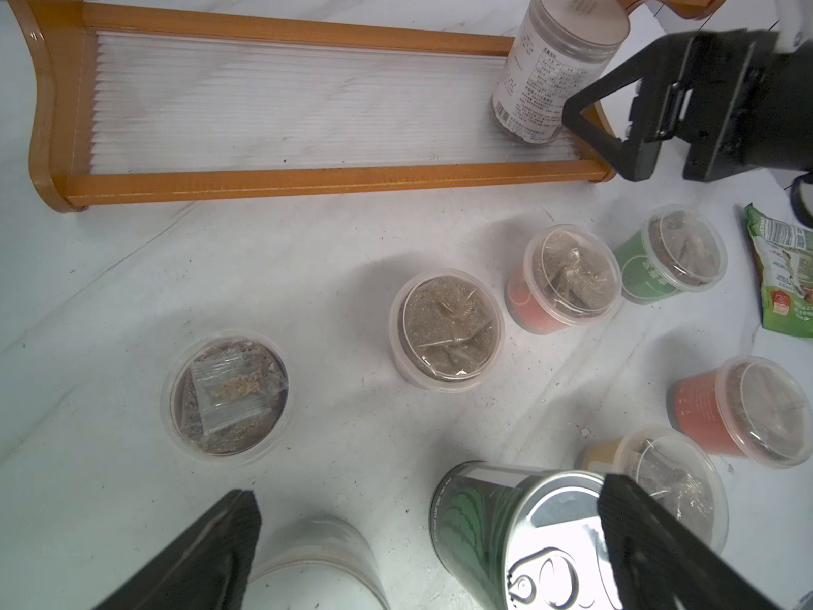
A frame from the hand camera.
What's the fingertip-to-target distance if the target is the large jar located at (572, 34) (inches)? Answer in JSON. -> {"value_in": 12.7}
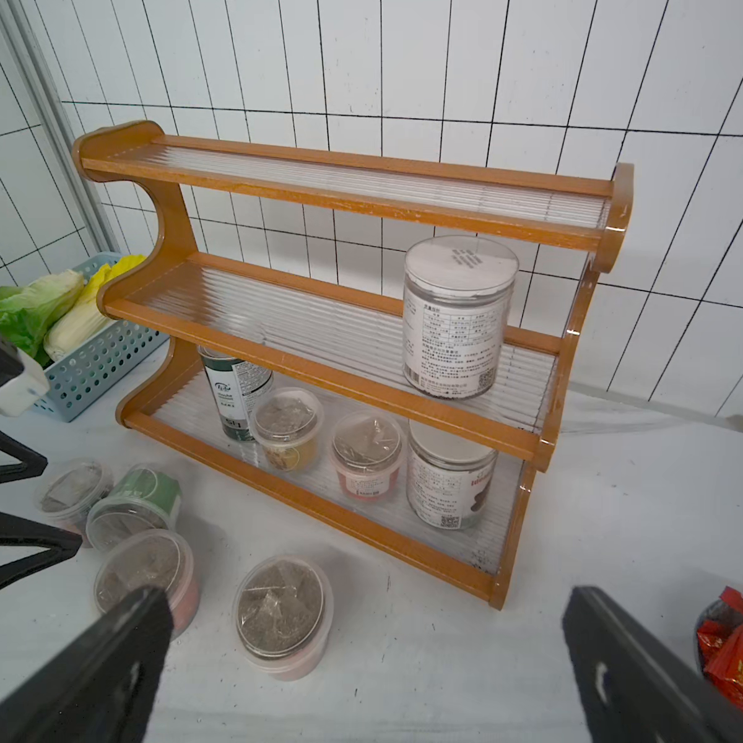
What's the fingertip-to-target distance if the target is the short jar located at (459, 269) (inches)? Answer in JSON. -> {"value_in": 9.8}
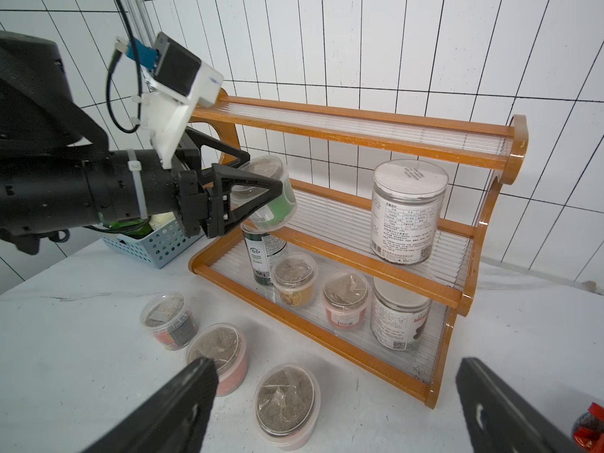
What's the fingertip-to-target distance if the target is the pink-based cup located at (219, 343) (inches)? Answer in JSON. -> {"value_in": 12.7}
